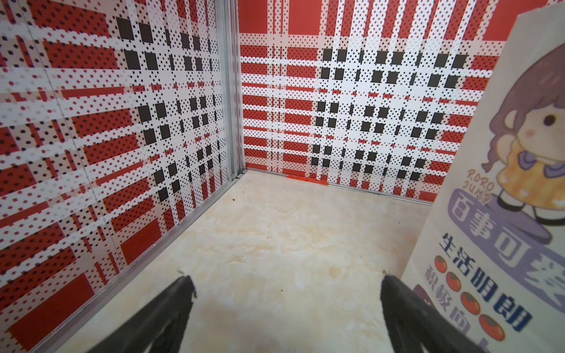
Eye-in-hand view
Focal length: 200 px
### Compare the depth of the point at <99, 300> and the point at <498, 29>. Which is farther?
the point at <498, 29>

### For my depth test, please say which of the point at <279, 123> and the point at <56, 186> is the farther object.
the point at <279, 123>

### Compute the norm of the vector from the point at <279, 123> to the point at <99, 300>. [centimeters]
45.0 centimetres

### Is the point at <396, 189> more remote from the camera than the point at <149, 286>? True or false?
true

